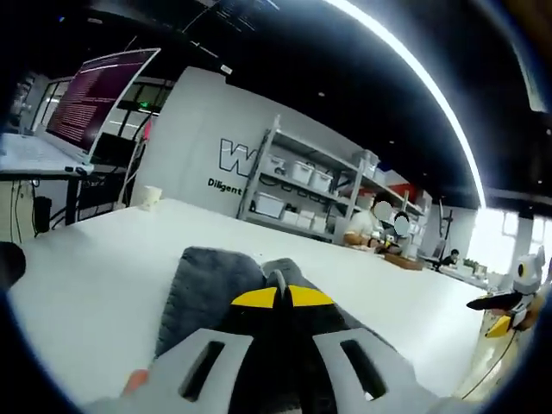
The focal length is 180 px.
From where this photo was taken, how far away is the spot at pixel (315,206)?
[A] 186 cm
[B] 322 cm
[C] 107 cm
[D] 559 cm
B
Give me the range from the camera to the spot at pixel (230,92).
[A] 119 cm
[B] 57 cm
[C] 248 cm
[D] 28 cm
C
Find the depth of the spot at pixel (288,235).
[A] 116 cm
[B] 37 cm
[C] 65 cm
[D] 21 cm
A
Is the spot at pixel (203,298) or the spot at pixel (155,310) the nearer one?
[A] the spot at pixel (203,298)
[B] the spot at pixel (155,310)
B
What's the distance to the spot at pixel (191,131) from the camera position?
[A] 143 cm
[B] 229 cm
B
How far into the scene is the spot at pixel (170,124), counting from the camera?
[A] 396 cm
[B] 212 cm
B
